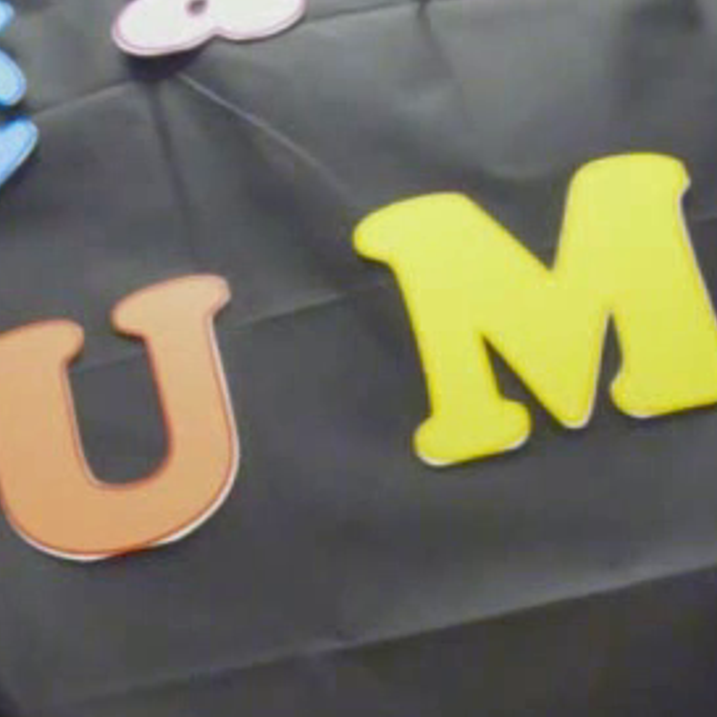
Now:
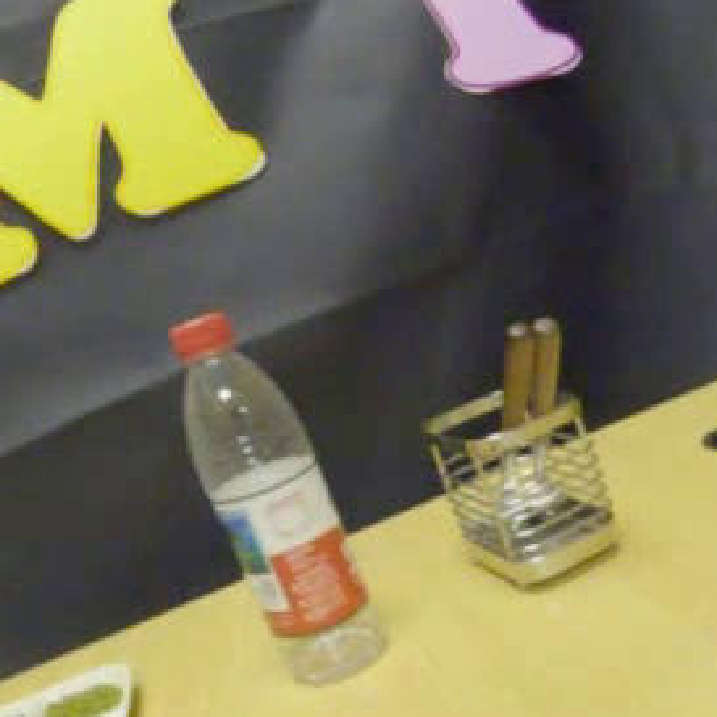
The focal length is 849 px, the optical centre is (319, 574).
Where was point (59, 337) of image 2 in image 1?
[535, 521]
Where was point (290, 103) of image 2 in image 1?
out of view
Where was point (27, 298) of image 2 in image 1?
[510, 473]
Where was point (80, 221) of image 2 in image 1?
[575, 409]
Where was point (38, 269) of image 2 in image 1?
[526, 447]
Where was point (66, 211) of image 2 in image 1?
[564, 395]
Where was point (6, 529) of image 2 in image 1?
[451, 691]
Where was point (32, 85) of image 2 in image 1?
[544, 251]
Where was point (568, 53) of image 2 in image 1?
out of view
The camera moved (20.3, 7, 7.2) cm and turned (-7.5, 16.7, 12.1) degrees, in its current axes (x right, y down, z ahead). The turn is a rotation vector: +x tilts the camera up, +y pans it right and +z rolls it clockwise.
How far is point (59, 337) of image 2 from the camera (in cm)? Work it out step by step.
Match in image 1: (535, 521)
Lens distortion: too large to triangulate
Depth by eye ≈ 75.1 cm
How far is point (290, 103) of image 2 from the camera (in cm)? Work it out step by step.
Match in image 1: out of view, so can't triangulate
Depth by eye ≈ 72.2 cm
